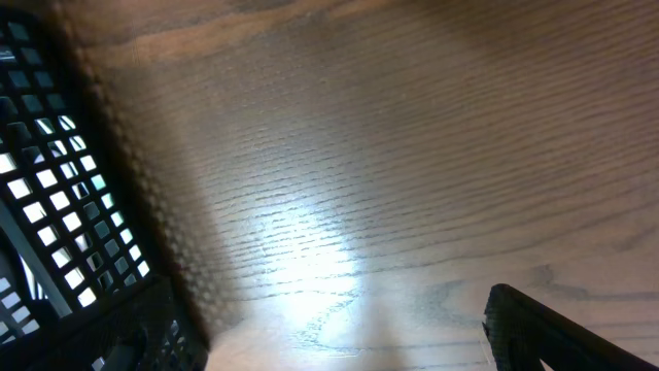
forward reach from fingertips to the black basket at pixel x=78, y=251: 6.6 centimetres
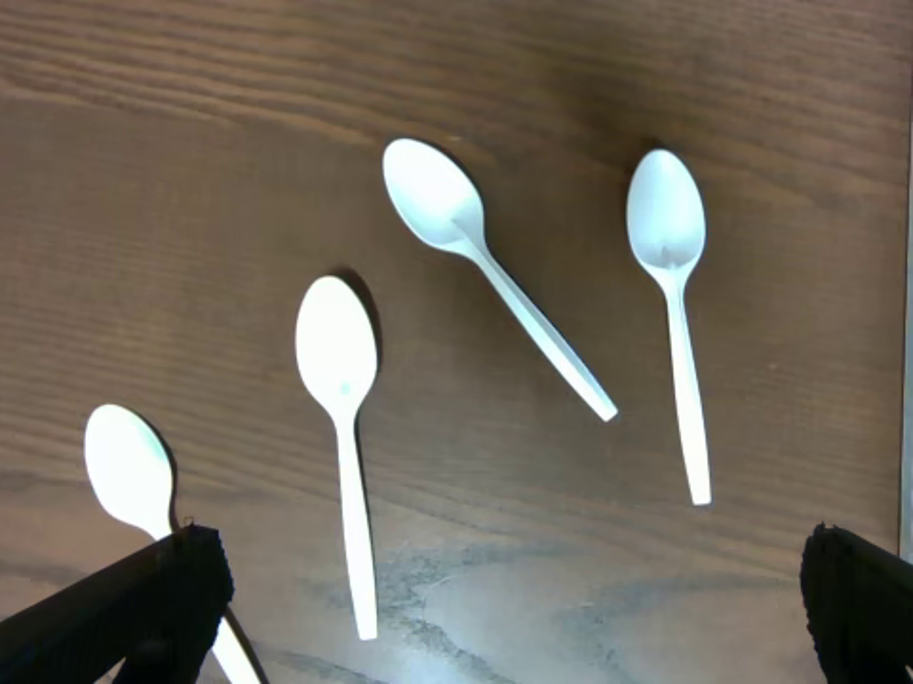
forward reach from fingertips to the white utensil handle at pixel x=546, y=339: 19.9 centimetres
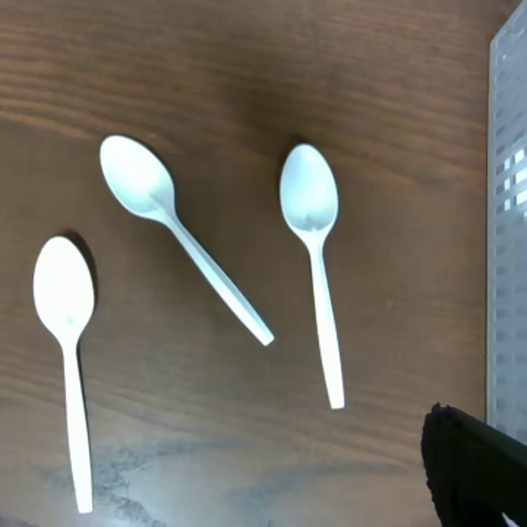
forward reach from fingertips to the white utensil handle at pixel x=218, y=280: 20.3 centimetres
